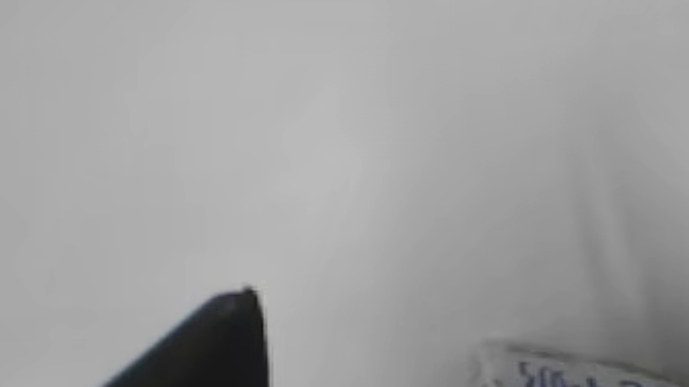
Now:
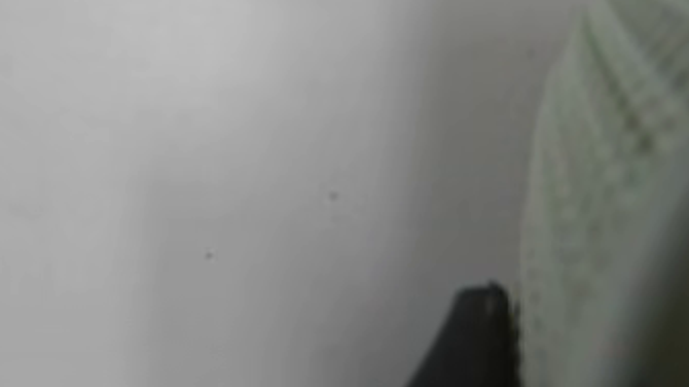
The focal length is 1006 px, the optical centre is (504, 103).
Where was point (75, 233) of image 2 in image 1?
[500, 149]
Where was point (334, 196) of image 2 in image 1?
[632, 102]
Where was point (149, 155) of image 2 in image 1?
[530, 98]
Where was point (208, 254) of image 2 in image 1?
[572, 148]
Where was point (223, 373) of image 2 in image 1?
[595, 216]
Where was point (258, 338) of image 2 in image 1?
[610, 192]
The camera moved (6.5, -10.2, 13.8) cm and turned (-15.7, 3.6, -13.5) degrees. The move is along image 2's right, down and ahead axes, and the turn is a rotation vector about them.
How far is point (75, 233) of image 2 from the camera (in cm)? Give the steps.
Same point in image 1: (500, 149)
Lens distortion: small
With the camera's turn undone = (500, 149) rotated by (15.7, -3.6, 13.5) degrees = (458, -138)
Shift in x = 458 − 75 = 383 px
Pixels from centre = 458 − 504 = -46 px
Depth = (focal length × move right − pixels from centre × move ahead) ÷ shift = (1006 × 6.5 − (-46) × 13.8) ÷ 383 = (6539 − (-634.8)) ÷ 383 = 7173.8 ÷ 383 = 18.7 cm
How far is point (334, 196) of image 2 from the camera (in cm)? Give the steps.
Same point in image 1: (632, 102)
Lens distortion: small
With the camera's turn undone = (632, 102) rotated by (15.7, -3.6, 13.5) degrees = (601, -153)
Shift in y = -153 − 196 = -349 px
Pixels from centre = -153 − 103 = -256 px
Depth = (focal length × move down − pixels from centre × move ahead) ÷ shift = (1006 × (-10.2) − (-256) × 13.8) ÷ (-349) = (-10261.2 − (-3532.8)) ÷ (-349) = -6728.4 ÷ (-349) = 19.3 cm
